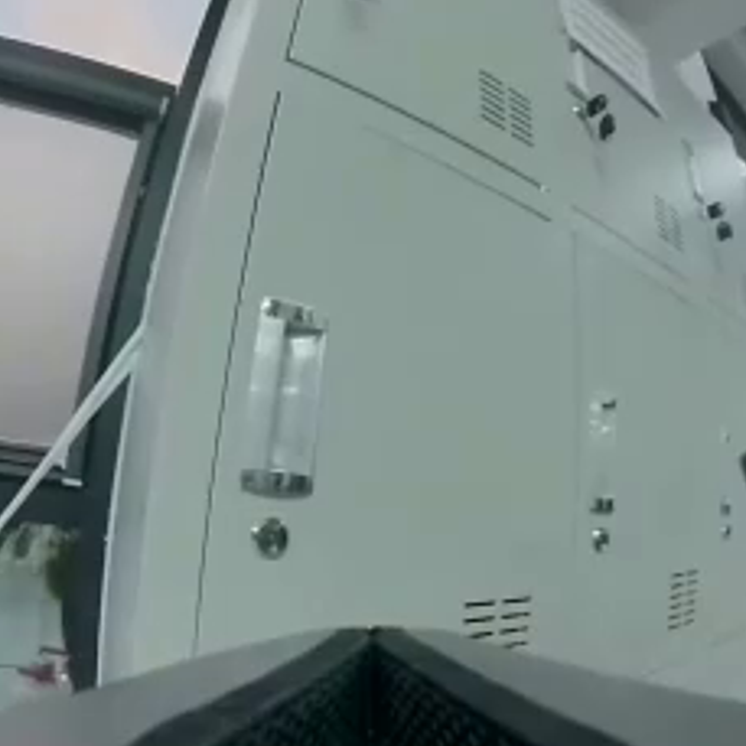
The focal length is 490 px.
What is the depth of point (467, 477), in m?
0.327
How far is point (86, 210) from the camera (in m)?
0.979
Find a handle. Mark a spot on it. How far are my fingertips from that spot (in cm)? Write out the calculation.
Where the fingertips would meet: pixel (395, 607), depth ~ 11.0 cm
Handle: pixel (285, 376), depth ~ 27.2 cm
Forward = object depth - fingertip depth = 27.2 - 11.0 = 16.2 cm
Right of the fingertips ~ -5.1 cm
Down from the fingertips ~ -5.6 cm
Straight-line distance = sqrt(forward**2 + right**2 + down**2) = sqrt(16.2**2 + (-5.1)**2 + (-5.6)**2) = 17.9 cm
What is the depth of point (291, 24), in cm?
31.1
